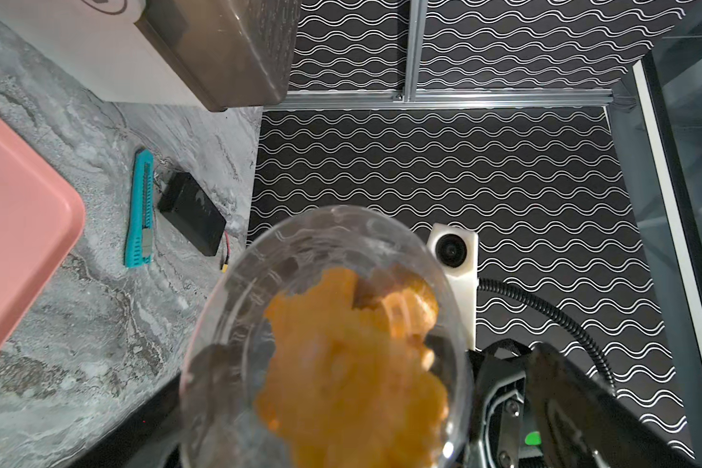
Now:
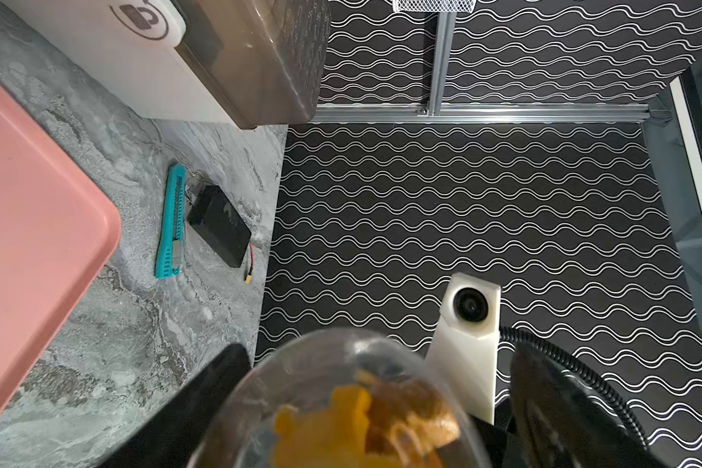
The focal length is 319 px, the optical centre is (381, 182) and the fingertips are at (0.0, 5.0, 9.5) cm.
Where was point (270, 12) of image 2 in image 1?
out of view
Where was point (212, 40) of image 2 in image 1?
[175, 18]
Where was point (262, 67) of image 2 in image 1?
[229, 47]
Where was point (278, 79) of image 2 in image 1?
[246, 58]
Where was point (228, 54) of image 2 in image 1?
[194, 34]
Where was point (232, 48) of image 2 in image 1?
[198, 28]
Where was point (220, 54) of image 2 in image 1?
[184, 33]
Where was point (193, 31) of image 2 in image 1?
[153, 6]
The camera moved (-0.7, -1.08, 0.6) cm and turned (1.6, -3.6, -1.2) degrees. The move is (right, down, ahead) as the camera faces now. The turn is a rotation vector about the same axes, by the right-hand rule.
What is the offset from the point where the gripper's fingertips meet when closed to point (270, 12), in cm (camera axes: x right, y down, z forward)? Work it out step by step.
Match in image 1: out of view, so can't triangulate
Depth ~ 24.7 cm
Right of the camera ~ -8.6 cm
Down from the camera ~ -12.3 cm
From the fingertips = (right, down, depth) - fingertips = (-8.6, -12.3, 24.7) - (0.0, 5.0, 9.5) = (-8.6, -17.3, 15.2) cm
If I closed now, would that point be between the fingertips? no
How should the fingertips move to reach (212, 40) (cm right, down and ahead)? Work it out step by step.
Match in image 1: (175, 18)
Lens distortion: small, but non-square pixels can throw off triangulation
Depth ~ 25.6 cm
Right of the camera ~ -13.6 cm
Down from the camera ~ -10.7 cm
From the fingertips = (right, down, depth) - fingertips = (-13.6, -10.7, 25.6) - (0.0, 5.0, 9.5) = (-13.6, -15.7, 16.1) cm
If I closed now, would that point be between the fingertips? no
